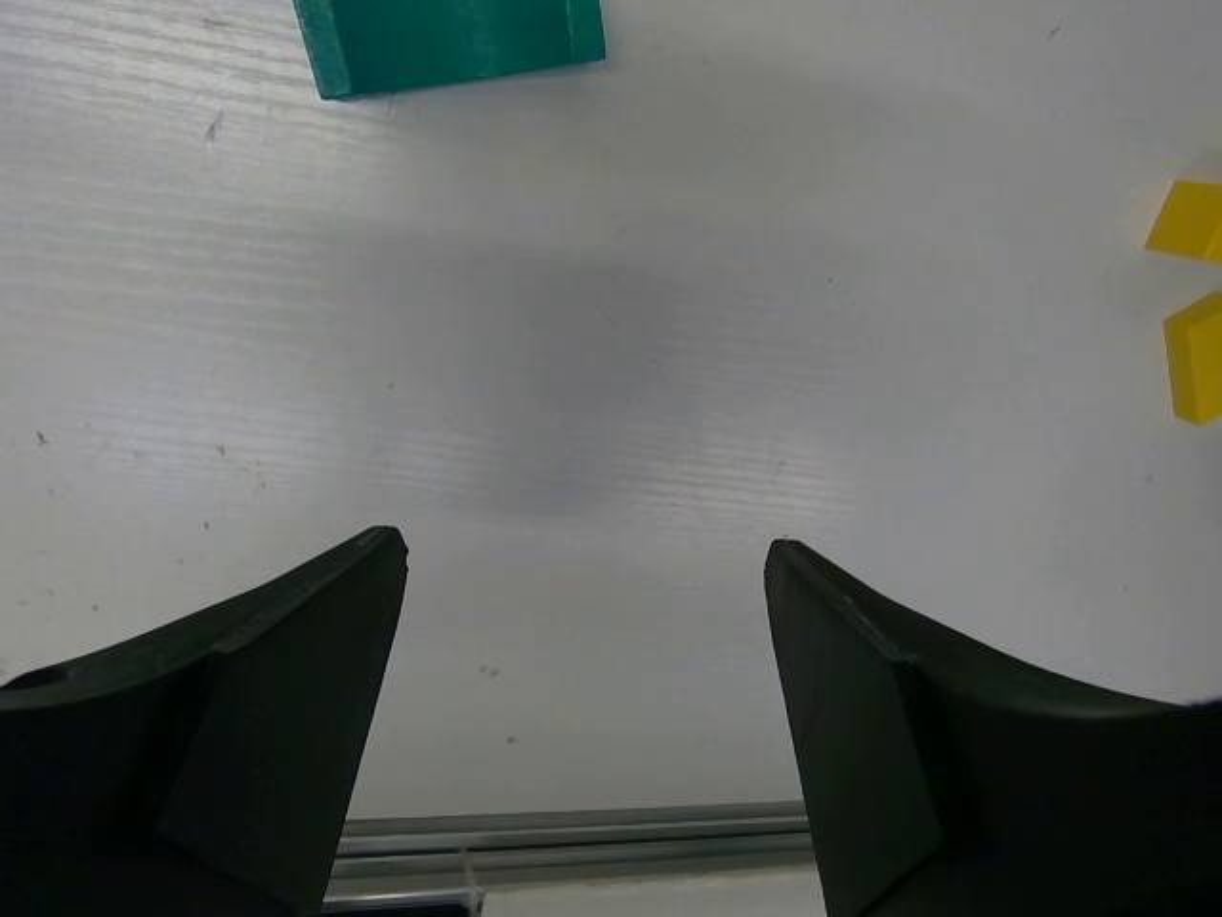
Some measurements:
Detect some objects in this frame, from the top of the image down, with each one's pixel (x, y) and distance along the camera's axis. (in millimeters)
- green block: [356, 48], 187 mm
- yellow block: [1190, 222], 270 mm
- yellow block: [1194, 335], 296 mm

